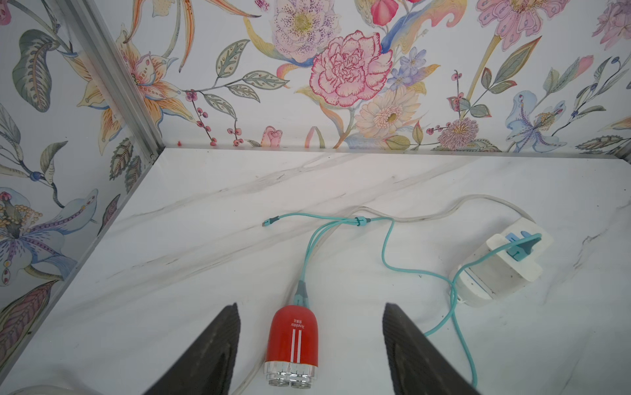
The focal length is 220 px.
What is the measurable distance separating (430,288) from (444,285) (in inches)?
0.92

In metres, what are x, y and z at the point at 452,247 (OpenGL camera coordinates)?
(0.226, -0.083, -0.359)

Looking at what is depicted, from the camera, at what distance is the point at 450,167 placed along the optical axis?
1.617 feet

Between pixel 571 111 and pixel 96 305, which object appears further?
pixel 571 111

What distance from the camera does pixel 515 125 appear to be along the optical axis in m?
0.525

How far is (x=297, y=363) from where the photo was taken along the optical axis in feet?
0.731

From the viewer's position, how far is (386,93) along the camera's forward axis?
464 mm

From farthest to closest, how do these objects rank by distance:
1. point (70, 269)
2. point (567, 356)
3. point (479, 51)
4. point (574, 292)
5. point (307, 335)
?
point (479, 51) → point (70, 269) → point (574, 292) → point (567, 356) → point (307, 335)

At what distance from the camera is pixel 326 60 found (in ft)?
1.384

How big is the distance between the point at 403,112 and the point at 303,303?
16.70 inches

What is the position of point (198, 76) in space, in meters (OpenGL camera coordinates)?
(-0.222, 0.212, -0.432)

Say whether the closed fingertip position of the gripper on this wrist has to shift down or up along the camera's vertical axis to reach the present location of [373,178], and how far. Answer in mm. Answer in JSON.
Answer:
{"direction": "up", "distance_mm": 76}

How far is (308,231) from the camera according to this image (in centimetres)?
36.6

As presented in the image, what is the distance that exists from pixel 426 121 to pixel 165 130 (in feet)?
1.961

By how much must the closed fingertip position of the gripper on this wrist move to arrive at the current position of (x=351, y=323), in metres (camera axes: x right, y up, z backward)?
(0.049, -0.105, -0.185)

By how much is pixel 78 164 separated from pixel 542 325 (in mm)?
715

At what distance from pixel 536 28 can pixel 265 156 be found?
553 millimetres

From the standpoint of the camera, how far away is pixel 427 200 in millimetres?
424

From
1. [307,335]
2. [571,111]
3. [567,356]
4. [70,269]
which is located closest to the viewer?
[307,335]

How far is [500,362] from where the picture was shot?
0.850ft

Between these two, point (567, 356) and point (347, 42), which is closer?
point (567, 356)

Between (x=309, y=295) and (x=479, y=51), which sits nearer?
(x=309, y=295)

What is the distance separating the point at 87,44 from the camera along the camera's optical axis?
0.364 metres

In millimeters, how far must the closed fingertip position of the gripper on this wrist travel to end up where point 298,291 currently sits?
200

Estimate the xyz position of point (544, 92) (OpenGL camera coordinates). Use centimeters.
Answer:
(49.8, 19.9, -47.4)

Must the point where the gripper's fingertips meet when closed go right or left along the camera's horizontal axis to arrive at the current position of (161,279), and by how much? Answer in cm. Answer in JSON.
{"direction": "left", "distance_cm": 20.8}

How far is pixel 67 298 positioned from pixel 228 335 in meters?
0.352
